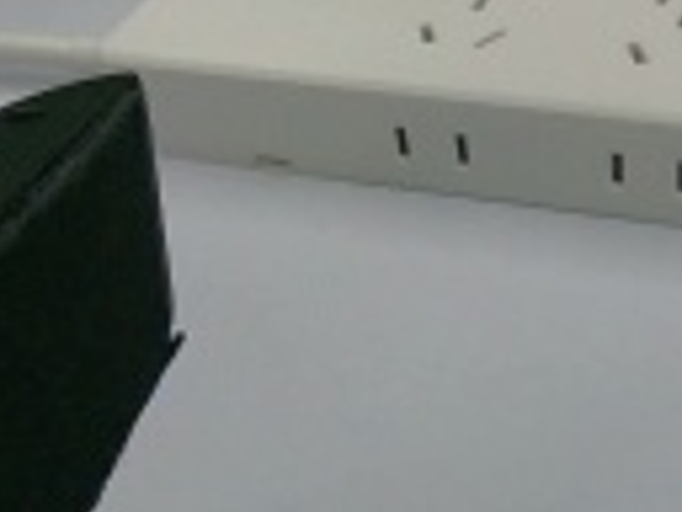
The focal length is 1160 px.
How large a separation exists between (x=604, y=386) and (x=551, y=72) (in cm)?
6.5

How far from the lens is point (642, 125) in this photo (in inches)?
8.08

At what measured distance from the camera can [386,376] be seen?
20.0 centimetres

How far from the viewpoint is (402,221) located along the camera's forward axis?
9.12 inches

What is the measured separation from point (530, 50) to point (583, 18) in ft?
0.05

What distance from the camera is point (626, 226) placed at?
0.22m

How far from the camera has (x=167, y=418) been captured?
0.20 metres

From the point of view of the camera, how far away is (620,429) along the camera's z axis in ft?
0.59

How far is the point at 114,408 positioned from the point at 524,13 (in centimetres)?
16.3

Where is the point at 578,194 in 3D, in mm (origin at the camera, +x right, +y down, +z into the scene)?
(47, -12, 221)

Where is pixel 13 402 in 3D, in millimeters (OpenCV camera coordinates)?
(-21, 10, 83)

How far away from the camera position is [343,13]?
24.9cm

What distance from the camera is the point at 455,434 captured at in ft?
0.61

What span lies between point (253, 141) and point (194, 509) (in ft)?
0.29

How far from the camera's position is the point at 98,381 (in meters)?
0.10

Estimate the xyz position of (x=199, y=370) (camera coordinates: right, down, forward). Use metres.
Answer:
(-0.023, 0.020, 0.209)
